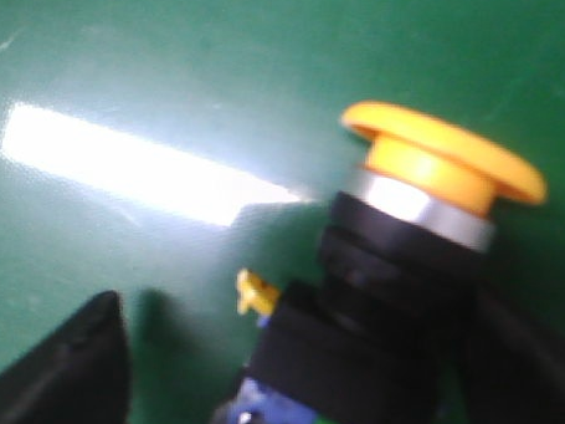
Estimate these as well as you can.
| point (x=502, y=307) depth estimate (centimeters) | 10.1 |
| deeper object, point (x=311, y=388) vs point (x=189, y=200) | point (x=189, y=200) |
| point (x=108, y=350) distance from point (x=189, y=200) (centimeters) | 5.2 |
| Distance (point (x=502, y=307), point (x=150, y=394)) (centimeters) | 5.7 |
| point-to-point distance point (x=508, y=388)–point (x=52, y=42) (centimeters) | 12.1 |
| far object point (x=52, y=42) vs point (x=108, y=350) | point (x=52, y=42) |
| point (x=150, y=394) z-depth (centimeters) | 9.5 |
